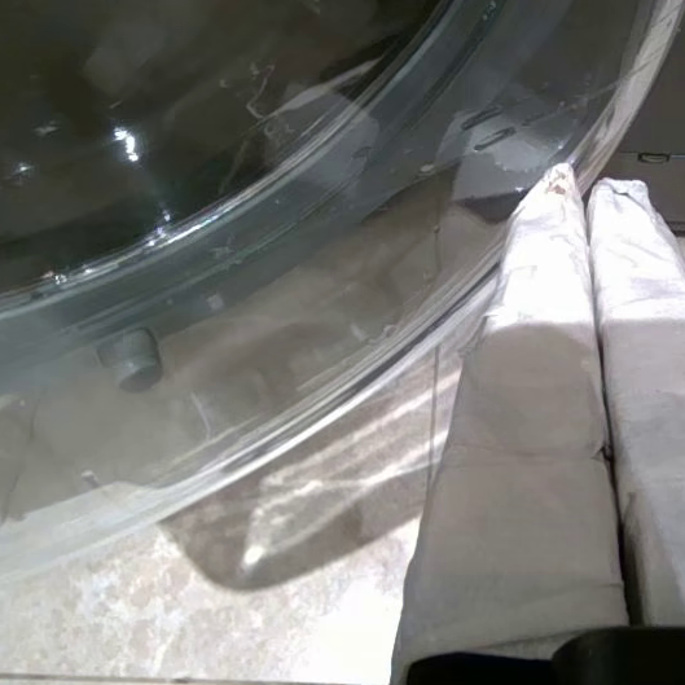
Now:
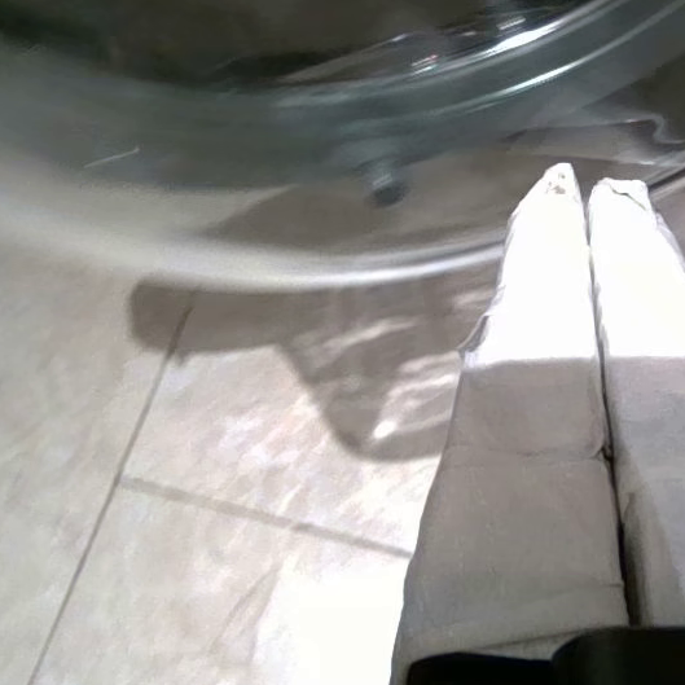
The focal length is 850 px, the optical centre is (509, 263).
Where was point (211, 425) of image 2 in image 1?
[64, 591]
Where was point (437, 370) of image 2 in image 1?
[299, 479]
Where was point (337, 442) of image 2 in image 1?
[204, 580]
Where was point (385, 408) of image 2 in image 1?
[251, 532]
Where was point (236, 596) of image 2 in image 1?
out of view
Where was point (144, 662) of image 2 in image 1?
out of view
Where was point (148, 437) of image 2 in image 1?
out of view
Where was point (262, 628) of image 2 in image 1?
out of view
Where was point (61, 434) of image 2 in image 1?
out of view
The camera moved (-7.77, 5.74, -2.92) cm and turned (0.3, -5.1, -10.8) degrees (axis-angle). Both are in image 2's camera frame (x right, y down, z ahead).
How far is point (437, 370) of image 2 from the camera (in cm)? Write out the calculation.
In image 1: (299, 479)
Lens distortion: small
With the camera's turn undone = (299, 479) rotated by (-0.3, 5.1, 10.8) degrees = (341, 444)
Shift in x = 341 − 437 = -96 px
Pixels from centre = 341 − 509 = -168 px
Depth = (focal length × move right − pixels from centre × move ahead) ÷ shift = (850 × (-7.77) − (-168) × (-2.92)) ÷ (-96) = (-6604.5 − 490.56) ÷ (-96) = -7095.06 ÷ (-96) = 73.9 cm
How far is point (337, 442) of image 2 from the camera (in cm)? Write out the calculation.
In image 1: (204, 580)
Lens distortion: small
With the camera's turn undone = (204, 580) rotated by (-0.3, 5.1, 10.8) degrees = (234, 521)
Shift in x = 234 − 337 = -103 px
Pixels from centre = 234 − 509 = -275 px
Depth = (focal length × move right − pixels from centre × move ahead) ÷ shift = (850 × (-7.77) − (-275) × (-2.92)) ÷ (-103) = (-6604.5 − 803) ÷ (-103) = -7407.5 ÷ (-103) = 71.9 cm
